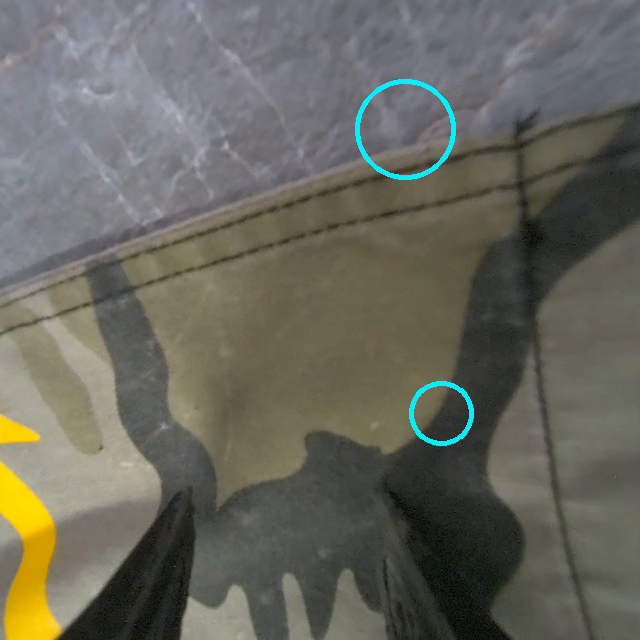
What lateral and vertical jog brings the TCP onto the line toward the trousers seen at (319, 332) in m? 0.010 metres to the right, 0.045 metres up
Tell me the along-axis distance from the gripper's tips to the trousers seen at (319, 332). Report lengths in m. 0.012 metres
